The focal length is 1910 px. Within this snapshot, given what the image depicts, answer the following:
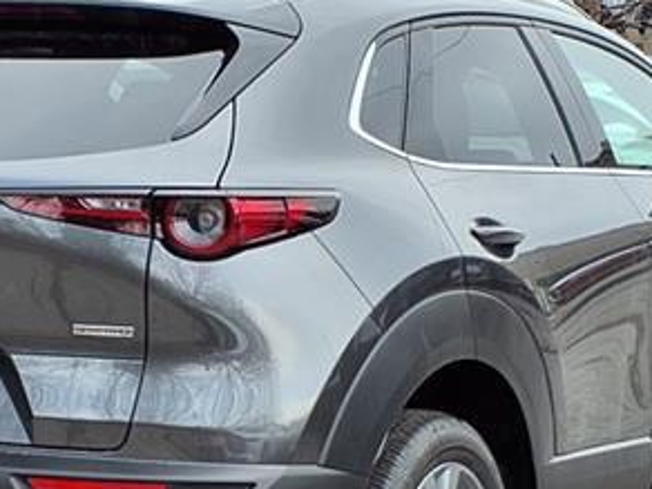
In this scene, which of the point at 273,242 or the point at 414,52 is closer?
the point at 273,242

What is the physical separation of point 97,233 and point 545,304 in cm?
125

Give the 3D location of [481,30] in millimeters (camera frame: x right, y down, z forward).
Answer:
(374, -517, 4693)

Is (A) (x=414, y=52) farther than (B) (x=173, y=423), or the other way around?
(A) (x=414, y=52)

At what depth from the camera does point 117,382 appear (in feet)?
11.7

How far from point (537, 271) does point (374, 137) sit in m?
0.59

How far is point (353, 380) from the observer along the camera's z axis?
12.1 ft

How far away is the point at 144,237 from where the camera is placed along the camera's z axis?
3580 mm

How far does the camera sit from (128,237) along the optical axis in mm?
3582

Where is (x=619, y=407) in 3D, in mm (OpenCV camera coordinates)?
(725, 404, 4764)

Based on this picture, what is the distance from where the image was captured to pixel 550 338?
4429 millimetres

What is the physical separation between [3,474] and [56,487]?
0.11 metres

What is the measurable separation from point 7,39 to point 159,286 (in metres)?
0.80

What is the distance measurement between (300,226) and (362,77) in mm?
546

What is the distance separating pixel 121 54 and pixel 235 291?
652 millimetres

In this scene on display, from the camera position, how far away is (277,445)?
11.7ft

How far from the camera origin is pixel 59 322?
3.59m

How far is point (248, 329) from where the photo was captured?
3559mm

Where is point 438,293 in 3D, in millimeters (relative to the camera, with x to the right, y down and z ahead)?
(233, 102, 3975)

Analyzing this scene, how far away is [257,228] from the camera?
3627mm
